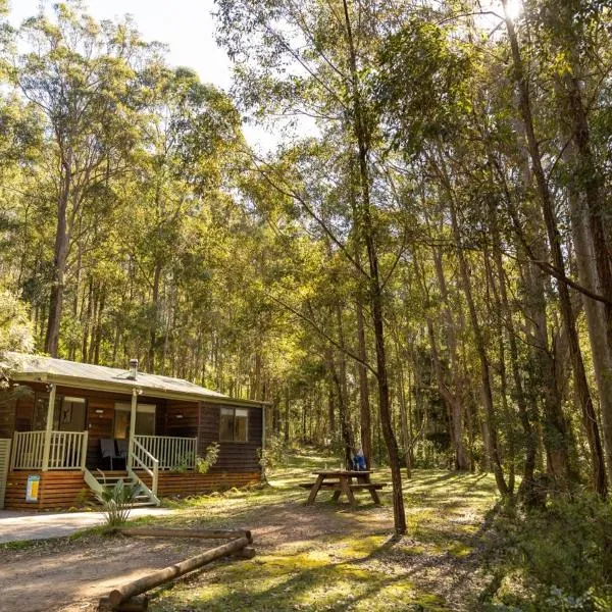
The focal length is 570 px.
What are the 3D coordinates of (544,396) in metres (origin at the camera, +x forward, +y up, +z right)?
(10.61, -1.69, 4.46)

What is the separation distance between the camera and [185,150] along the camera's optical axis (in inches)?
419

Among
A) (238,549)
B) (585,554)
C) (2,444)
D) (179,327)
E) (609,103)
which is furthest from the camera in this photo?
(179,327)

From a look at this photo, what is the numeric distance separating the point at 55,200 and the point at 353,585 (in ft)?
78.4

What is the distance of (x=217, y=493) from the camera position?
622 inches

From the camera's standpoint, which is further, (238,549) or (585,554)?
(238,549)

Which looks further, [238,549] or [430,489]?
[430,489]

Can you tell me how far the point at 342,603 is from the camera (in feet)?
15.6

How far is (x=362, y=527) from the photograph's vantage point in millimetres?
8719

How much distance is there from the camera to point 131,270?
30.3 metres

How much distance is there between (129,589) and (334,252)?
11.9 meters

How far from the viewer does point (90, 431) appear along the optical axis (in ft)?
49.0

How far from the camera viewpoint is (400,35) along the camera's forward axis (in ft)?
22.2

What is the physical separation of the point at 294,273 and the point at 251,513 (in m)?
4.70

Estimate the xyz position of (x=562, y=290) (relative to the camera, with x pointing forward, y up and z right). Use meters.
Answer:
(7.56, 0.21, 3.42)

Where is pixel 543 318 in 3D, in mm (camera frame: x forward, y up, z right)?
(11133, -250, 4656)

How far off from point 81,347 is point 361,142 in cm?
2949

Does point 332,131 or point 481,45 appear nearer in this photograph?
point 481,45

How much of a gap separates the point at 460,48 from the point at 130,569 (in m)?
7.23

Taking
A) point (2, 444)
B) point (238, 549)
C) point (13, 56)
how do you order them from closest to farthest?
point (238, 549) < point (2, 444) < point (13, 56)

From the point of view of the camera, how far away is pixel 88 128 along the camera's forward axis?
23047 mm

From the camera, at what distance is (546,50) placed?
7.43 meters

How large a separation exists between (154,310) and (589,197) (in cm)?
2198
